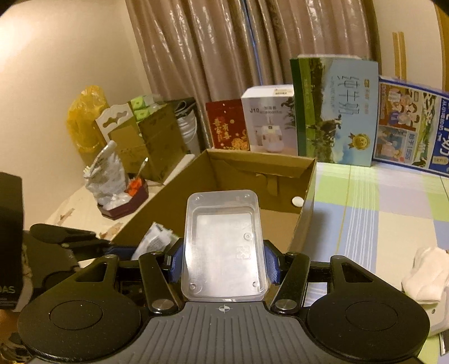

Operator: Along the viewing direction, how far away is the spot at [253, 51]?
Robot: 113.7 centimeters
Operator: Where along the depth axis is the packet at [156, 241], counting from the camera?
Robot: 21.9 centimeters
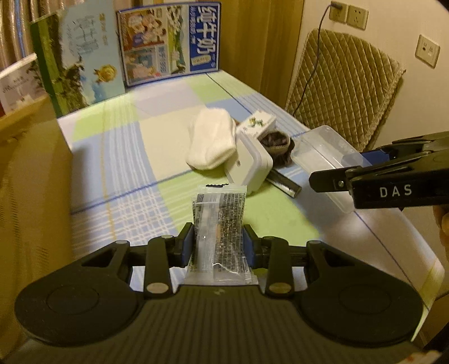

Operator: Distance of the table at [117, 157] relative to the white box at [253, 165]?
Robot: 22.1 centimeters
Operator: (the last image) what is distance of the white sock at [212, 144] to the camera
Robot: 26.5 centimeters
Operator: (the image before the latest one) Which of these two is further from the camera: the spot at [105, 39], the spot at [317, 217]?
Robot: the spot at [105, 39]
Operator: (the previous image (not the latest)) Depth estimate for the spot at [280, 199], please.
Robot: 38.8 centimeters
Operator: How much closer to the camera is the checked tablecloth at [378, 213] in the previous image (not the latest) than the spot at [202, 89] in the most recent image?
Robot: 15.7 centimeters
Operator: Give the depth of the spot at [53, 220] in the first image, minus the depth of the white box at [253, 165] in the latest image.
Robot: 89.9 centimeters
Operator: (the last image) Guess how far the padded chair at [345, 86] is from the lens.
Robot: 61.9 centimeters
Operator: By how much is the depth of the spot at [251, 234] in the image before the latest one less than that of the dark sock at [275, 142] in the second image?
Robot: 15.5 centimeters
